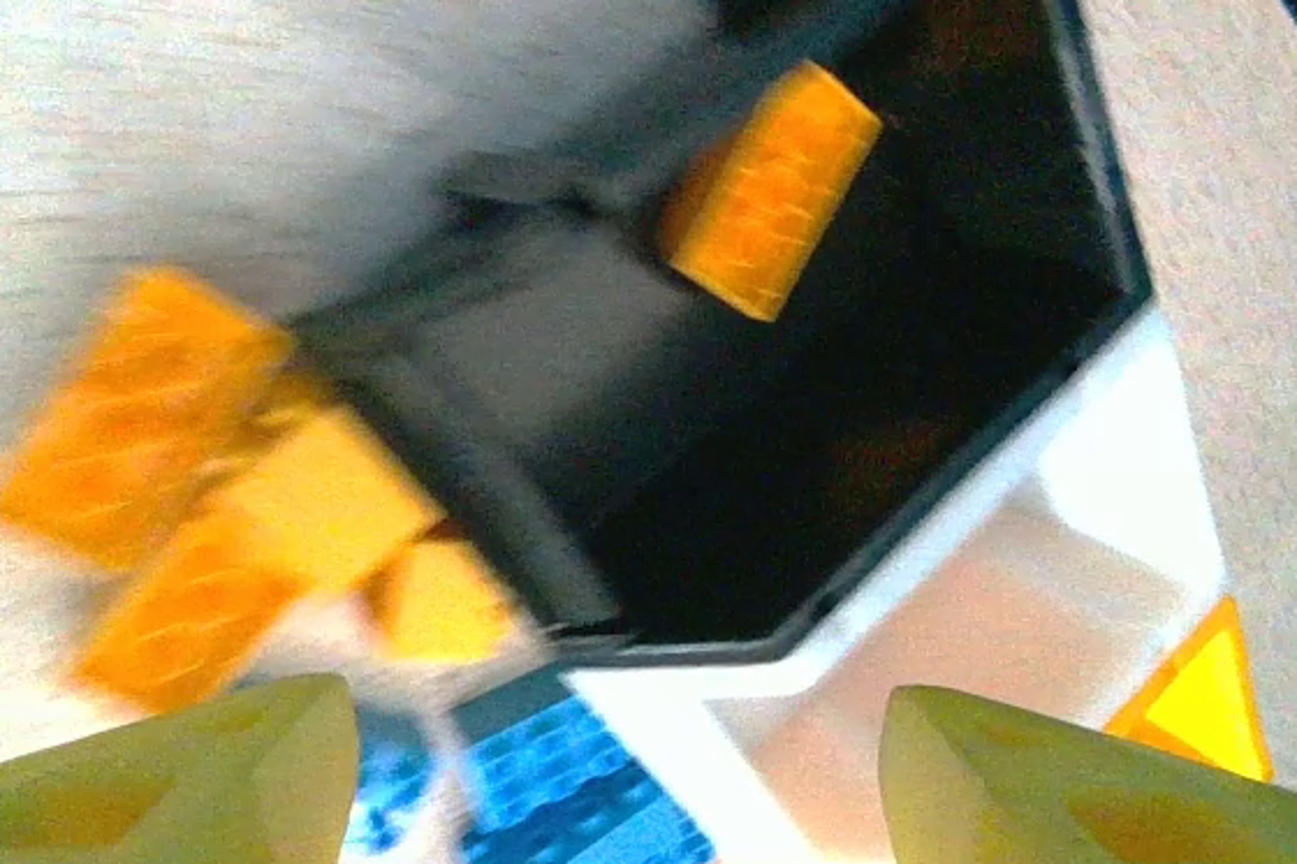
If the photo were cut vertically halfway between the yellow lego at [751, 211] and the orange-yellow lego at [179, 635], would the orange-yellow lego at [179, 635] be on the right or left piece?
Left.
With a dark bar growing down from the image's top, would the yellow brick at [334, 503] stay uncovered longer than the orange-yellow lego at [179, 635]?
No.
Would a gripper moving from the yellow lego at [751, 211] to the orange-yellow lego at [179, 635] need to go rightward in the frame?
No.
